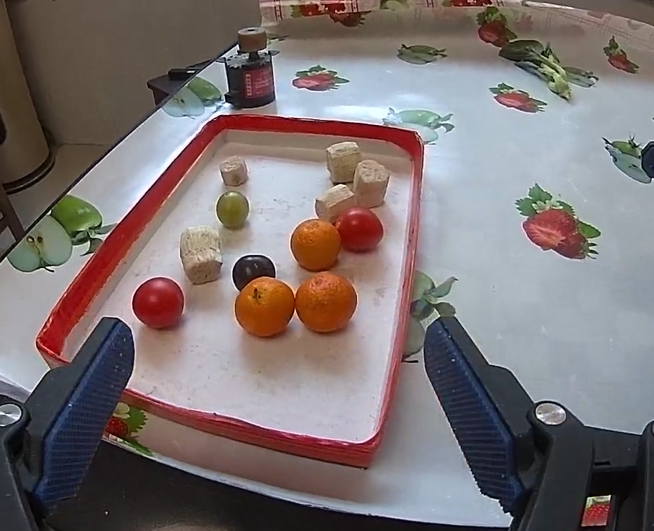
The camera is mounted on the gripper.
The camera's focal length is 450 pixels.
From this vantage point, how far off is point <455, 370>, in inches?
3.9 in.

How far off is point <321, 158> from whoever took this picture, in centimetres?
40.9 cm.

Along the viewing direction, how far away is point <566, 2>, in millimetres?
1144 mm.

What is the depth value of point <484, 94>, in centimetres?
52.2 cm.

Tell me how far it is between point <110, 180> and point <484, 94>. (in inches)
18.0 in.

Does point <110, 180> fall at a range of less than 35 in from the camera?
Yes.

